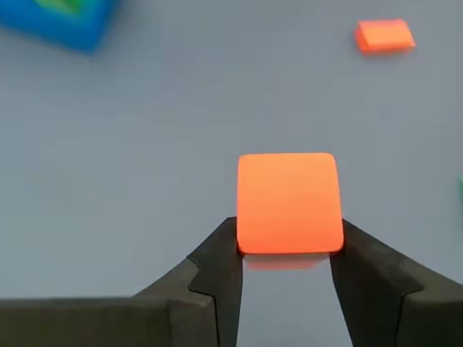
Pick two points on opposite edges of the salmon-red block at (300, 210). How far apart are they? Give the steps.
Actual size ≈ 3.0 cm
Opposite edges: (236, 212), (340, 209)
Size in pixels = sqrt((340 - 236)^2 + (212 - 209)^2) = 104 px
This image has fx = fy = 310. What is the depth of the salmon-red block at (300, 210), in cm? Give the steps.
Depth = focal length * actual size / size in pixels = 310 * 3.0 / 104 = 8.9 cm
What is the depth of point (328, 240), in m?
0.09
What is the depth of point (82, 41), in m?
0.26
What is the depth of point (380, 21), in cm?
36.4
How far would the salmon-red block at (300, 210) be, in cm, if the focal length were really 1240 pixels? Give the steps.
Depth = focal length * actual size / size in pixels = 1240 * 3.0 / 104 = 35.8 cm
